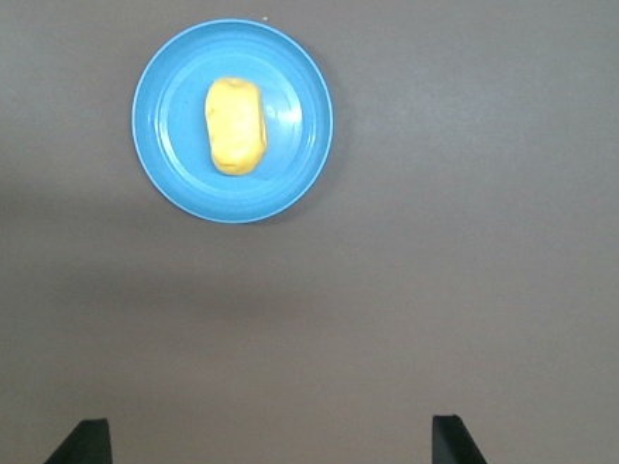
| the surface at x=193, y=371 to the surface at x=279, y=343 straight line | 9.9 cm |
| measured depth of the surface at x=279, y=343 | 58.7 cm |
| the surface at x=28, y=425 distance from viewpoint | 60.5 cm |
| depth reading for the surface at x=396, y=96 | 54.8 cm |
